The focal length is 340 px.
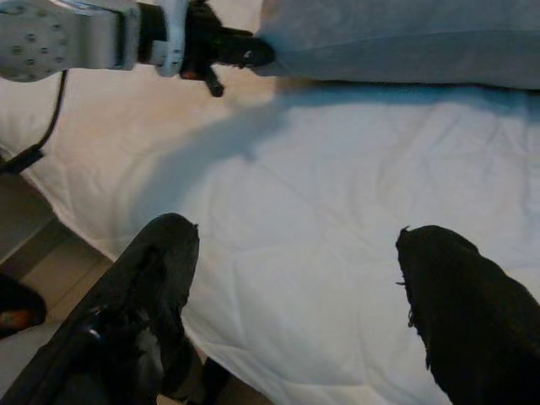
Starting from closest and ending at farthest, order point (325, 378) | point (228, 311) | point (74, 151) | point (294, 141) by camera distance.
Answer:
point (325, 378), point (228, 311), point (294, 141), point (74, 151)

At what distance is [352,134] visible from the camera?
0.36 metres

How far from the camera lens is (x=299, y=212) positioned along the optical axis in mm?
325

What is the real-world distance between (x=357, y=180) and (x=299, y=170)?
0.194 ft

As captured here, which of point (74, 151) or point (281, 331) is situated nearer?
point (281, 331)

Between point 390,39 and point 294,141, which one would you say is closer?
point 390,39

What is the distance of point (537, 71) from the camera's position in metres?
0.31

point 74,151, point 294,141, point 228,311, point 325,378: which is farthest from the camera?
point 74,151

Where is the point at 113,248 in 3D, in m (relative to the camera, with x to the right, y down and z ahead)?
(-0.185, 0.057, 0.406)

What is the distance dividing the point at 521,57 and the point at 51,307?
1.20m

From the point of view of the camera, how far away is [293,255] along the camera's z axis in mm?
307

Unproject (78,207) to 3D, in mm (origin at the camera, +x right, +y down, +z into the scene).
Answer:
(-244, 9, 436)

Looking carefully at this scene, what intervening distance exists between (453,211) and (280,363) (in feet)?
0.65

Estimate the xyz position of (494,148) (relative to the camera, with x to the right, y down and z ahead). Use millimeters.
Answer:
(211, -50, 318)

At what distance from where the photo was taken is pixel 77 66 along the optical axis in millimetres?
255

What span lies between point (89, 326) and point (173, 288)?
0.02 m

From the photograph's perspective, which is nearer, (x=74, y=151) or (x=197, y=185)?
(x=197, y=185)

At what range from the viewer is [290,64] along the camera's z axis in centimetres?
37.6

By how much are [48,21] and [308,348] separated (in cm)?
30.1

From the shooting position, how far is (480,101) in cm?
34.9

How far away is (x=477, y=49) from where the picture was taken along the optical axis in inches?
11.93

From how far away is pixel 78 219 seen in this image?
0.44m

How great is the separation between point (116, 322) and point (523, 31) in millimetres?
355
